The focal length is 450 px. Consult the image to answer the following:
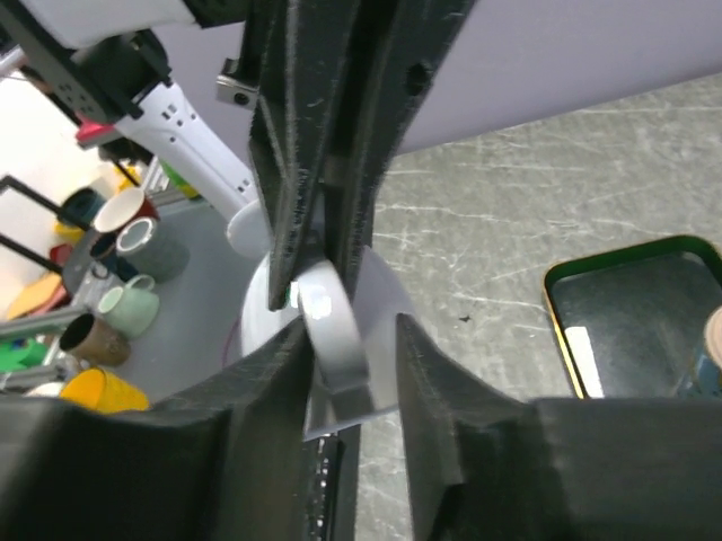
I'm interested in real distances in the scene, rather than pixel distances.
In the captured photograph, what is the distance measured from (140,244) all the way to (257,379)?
753 mm

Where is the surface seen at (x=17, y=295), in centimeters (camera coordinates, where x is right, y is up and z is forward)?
(-167.7, -13.2, 209.2)

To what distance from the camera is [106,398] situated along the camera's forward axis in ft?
1.797

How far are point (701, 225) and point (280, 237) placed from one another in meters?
0.557

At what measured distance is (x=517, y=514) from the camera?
0.109ft

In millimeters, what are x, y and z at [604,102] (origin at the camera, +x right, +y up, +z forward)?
(384, 272, 719)

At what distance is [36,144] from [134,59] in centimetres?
250.1

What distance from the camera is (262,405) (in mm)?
78

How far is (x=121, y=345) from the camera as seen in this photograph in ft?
2.347

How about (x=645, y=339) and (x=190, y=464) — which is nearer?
(x=190, y=464)

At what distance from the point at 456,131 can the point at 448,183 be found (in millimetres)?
131

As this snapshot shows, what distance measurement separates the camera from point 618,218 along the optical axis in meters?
0.557

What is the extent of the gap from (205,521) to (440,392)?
0.140ft

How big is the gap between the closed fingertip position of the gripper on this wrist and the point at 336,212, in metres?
0.037

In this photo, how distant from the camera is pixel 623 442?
0.105 ft

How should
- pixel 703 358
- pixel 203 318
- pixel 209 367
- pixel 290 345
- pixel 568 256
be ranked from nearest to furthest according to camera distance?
pixel 290 345, pixel 703 358, pixel 568 256, pixel 209 367, pixel 203 318

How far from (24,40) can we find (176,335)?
46.1 centimetres

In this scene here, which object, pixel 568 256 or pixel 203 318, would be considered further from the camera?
pixel 203 318

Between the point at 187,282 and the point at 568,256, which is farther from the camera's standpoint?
the point at 187,282

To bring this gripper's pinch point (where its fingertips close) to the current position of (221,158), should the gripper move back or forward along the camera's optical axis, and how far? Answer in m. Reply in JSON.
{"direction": "forward", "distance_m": 0.333}

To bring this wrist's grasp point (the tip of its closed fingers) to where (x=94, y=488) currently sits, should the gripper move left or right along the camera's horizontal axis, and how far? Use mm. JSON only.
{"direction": "left", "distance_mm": 18}

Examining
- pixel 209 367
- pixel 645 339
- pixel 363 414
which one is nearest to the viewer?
pixel 363 414

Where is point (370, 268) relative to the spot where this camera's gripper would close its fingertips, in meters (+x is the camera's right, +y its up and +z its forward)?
(0.006, 0.018, 0.023)

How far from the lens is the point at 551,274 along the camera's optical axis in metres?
0.526

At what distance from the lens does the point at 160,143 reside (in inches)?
17.42

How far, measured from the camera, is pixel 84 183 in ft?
8.262

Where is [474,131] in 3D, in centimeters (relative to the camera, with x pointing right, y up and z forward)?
(18.3, 23.9, 77.2)
